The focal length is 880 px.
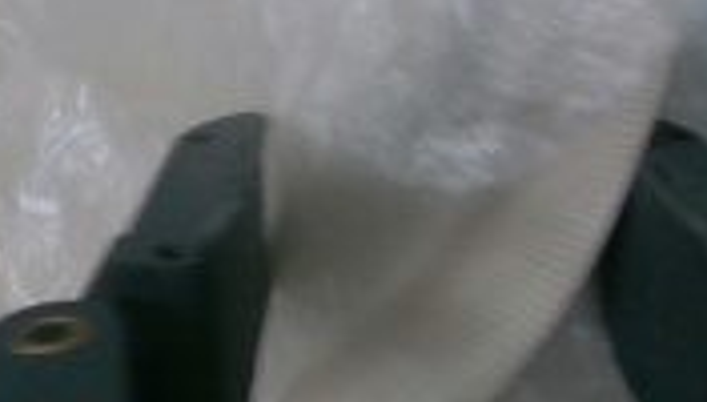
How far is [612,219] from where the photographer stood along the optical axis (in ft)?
0.28

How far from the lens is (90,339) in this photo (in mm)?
67

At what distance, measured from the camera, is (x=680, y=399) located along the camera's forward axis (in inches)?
3.08

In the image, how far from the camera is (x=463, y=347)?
89 mm

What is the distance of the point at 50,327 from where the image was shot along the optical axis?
69mm

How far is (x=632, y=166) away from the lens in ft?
0.28

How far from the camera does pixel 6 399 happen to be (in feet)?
0.20
